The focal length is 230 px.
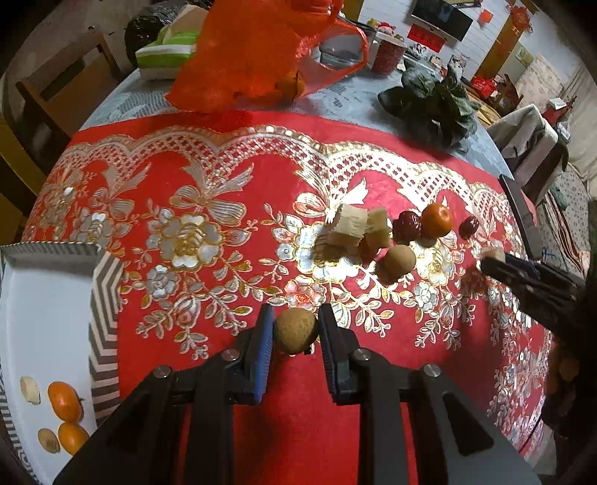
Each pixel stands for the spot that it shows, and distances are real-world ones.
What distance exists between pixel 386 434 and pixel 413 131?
1.133ft

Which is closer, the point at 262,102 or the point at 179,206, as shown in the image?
the point at 179,206

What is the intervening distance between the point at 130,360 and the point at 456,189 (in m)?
0.383

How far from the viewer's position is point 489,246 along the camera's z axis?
210mm

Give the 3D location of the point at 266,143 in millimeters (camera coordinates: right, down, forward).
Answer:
(-30, -107, 210)

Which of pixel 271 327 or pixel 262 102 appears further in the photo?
pixel 262 102

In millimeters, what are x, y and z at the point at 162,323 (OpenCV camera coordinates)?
(-95, 51, 138)

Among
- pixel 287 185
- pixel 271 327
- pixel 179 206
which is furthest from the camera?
pixel 287 185

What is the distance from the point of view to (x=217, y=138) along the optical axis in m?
0.204

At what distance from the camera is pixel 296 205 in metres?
0.187

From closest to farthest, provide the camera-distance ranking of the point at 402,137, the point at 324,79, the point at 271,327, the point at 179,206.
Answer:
the point at 271,327, the point at 179,206, the point at 324,79, the point at 402,137

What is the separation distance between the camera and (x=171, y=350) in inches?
5.19

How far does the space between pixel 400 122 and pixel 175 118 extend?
30.5 centimetres

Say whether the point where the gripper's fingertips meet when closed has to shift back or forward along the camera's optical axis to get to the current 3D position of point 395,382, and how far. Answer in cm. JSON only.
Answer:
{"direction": "back", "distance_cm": 6.9}

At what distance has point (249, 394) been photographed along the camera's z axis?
65 millimetres

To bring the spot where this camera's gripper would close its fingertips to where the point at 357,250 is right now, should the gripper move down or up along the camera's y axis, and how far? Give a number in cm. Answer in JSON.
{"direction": "up", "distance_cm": 3.6}

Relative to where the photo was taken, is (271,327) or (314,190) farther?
(314,190)

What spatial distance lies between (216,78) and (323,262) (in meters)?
0.220

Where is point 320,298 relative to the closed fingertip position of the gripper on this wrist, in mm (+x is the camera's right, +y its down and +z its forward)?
(17, -1, 31)

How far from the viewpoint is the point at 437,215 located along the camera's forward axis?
0.177 meters

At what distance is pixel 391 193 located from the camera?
0.684ft

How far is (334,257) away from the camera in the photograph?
0.174 m

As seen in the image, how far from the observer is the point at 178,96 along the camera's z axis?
0.622 feet

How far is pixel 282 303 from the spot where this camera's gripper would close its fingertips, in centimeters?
2.7

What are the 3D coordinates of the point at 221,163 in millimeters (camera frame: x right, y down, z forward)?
(-69, -80, 193)

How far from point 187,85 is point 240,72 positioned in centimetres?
6.3

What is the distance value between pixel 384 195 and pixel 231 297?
0.541ft
